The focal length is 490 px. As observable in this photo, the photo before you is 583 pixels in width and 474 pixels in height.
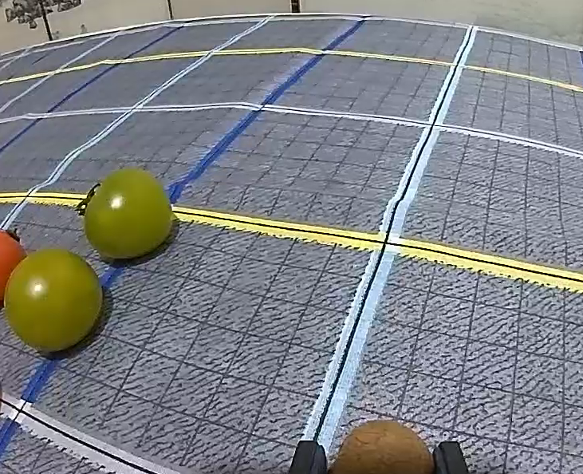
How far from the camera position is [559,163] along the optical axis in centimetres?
22.2

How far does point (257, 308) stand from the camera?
16.9 cm

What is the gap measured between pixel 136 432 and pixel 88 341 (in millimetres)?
47

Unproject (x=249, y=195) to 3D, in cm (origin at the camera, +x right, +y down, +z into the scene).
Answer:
(-1.9, -1.9, 22.3)

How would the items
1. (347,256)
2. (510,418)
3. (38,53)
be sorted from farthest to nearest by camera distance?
1. (38,53)
2. (347,256)
3. (510,418)

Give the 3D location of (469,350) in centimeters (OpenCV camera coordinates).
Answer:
(5.5, 3.5, 14.3)

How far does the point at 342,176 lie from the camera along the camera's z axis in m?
0.226

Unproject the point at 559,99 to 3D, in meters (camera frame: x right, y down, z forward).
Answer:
(0.173, -0.101, 0.287)

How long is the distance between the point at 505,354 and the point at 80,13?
1498 millimetres

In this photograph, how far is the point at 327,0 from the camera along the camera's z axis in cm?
79.2

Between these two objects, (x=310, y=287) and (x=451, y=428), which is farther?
(x=310, y=287)

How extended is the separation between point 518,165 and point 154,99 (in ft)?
0.825

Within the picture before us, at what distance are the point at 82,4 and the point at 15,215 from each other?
1.279 metres

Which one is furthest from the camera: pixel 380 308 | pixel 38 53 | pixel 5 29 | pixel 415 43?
pixel 5 29

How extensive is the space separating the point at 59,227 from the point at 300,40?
0.891ft

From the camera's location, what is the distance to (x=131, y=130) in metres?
0.305

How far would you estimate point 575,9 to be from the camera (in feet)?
2.010

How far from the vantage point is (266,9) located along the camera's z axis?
2.912ft

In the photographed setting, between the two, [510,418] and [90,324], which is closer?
[510,418]

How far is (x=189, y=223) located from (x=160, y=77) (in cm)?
21.9

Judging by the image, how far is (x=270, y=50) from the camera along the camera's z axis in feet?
1.291

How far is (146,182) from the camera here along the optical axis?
0.628 ft
